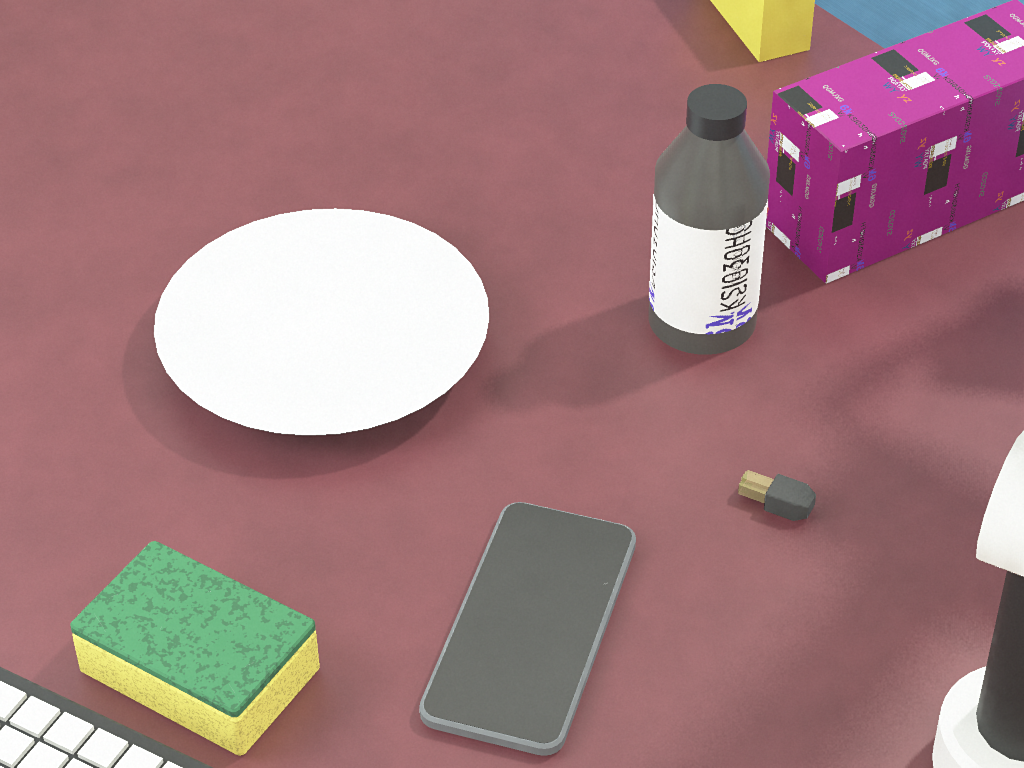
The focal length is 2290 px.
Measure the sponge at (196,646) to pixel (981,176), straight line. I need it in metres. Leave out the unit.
0.527

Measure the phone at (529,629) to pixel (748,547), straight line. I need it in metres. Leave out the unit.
0.123

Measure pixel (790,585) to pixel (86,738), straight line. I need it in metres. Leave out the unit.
0.342

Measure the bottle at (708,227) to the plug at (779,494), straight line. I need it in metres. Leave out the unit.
0.142

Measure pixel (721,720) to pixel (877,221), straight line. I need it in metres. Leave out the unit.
0.334

